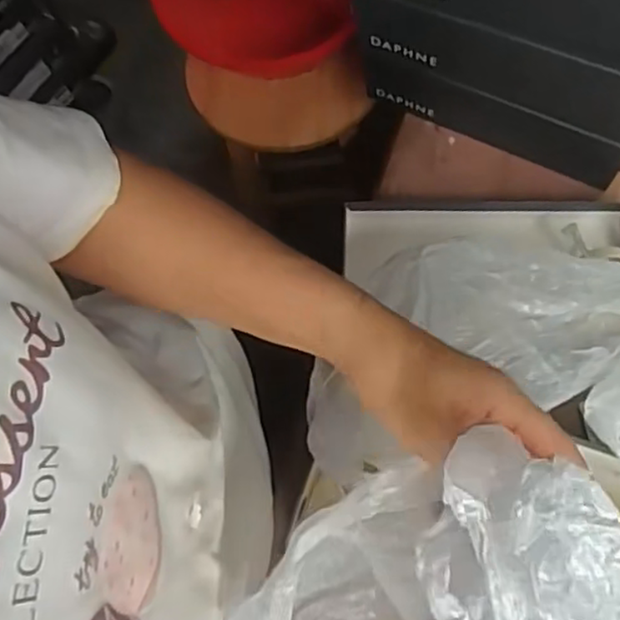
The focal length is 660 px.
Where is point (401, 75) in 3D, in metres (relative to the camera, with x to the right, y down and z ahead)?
(0.101, -0.258, 0.675)

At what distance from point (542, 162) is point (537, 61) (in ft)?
0.515

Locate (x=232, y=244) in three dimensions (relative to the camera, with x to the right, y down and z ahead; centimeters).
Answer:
(-4.3, -4.1, 37.7)

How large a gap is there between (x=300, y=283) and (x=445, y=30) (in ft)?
1.160

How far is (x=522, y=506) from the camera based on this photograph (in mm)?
237

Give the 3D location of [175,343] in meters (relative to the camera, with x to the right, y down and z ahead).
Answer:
(-0.095, 0.019, 0.501)

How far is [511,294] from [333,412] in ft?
0.586

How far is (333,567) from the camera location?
0.419 metres

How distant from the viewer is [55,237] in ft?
1.198

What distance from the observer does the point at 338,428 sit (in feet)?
1.784

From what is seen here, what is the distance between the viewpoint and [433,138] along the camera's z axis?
72.7cm

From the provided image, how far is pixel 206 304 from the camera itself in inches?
15.30

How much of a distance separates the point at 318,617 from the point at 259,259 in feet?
0.677

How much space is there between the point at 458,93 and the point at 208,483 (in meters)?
0.460

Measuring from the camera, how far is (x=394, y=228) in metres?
0.700

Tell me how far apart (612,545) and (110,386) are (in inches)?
8.42

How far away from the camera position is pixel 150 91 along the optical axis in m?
1.393

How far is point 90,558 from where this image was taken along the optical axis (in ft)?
0.954
